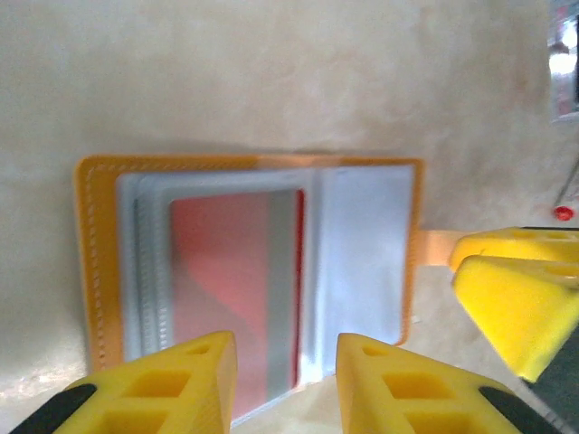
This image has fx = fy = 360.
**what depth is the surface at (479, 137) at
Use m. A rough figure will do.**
0.23 m or so.

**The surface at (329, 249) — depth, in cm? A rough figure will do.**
15 cm from the camera.

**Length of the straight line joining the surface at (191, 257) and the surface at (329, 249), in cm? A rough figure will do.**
approx 6 cm

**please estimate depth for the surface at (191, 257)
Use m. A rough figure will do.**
Roughly 0.11 m.

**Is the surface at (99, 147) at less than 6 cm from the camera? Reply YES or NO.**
NO

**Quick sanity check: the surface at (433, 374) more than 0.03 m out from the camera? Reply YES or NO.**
YES

